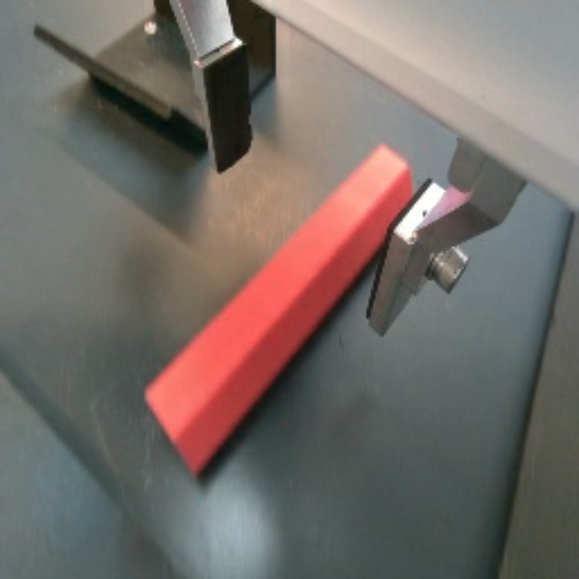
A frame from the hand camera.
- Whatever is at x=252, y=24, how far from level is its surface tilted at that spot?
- 88°
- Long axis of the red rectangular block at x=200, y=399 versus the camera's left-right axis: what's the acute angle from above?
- 46°
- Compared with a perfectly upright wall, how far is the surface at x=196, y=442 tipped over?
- 30°
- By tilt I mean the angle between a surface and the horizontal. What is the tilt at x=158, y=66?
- 1°
